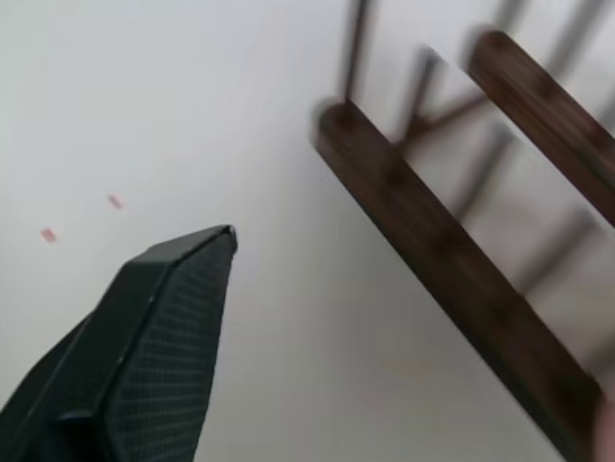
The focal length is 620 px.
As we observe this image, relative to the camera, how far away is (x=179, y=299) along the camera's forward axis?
3.17 inches

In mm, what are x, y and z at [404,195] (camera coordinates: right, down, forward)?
(40, -15, 252)

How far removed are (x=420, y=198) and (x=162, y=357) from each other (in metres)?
0.189

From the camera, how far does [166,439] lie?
0.077m

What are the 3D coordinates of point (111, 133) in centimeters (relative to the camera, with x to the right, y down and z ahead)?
(-8.7, -4.4, 28.0)

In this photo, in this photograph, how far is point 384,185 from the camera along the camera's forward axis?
0.836 feet

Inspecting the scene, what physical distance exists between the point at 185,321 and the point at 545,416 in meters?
0.179

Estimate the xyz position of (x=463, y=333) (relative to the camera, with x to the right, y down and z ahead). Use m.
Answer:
(0.064, 0.042, 0.247)

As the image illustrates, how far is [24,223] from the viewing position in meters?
0.260

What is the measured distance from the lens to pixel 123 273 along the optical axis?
8.2 cm

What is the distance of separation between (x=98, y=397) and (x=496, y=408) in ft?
0.676

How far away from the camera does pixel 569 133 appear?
204 millimetres

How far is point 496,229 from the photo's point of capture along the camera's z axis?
272mm

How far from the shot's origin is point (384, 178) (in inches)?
10.08

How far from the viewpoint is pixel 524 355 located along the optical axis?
0.223 metres

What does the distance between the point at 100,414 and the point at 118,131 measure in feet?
0.771
